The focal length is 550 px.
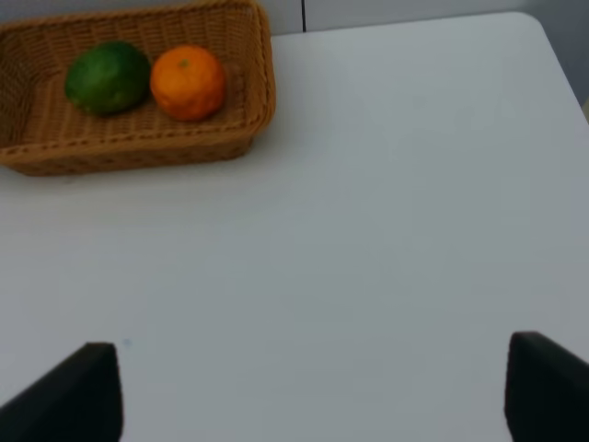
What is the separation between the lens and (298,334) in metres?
0.451

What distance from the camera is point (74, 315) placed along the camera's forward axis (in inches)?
18.83

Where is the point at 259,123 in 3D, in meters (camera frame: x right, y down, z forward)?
(-0.030, -0.092, 0.505)

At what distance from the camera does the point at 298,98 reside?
61.3 cm

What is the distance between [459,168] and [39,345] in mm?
409

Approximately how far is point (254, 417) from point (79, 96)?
1.176ft

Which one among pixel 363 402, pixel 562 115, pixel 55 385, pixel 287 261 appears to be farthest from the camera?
pixel 562 115

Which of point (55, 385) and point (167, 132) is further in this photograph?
point (167, 132)

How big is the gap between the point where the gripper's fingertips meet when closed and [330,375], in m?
0.323

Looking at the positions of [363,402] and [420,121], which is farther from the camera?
[420,121]

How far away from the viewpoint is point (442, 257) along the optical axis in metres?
0.482

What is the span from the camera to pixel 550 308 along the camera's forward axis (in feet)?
1.466

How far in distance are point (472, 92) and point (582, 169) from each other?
5.51 inches

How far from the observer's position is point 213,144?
506 mm

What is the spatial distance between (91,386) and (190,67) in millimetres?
489

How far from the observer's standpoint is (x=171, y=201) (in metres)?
0.543

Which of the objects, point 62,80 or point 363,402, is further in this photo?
point 62,80

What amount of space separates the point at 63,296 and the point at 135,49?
26.8 cm

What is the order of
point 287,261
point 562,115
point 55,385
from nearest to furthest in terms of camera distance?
point 55,385, point 287,261, point 562,115

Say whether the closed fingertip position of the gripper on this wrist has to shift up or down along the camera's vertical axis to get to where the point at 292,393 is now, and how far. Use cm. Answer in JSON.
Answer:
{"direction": "down", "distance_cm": 9.8}

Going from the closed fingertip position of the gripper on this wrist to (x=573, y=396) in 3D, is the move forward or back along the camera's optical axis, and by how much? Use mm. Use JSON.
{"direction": "back", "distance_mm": 27}

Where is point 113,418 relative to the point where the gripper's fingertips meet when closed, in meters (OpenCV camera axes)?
(-0.042, 0.010, -0.002)

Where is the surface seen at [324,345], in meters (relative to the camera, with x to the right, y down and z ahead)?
(0.025, 0.097, 0.444)

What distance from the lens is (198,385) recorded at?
43.4cm

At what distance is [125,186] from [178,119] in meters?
0.087

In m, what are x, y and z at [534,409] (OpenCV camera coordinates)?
(0.046, 0.035, 0.107)

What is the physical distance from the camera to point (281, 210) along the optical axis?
1.727 feet
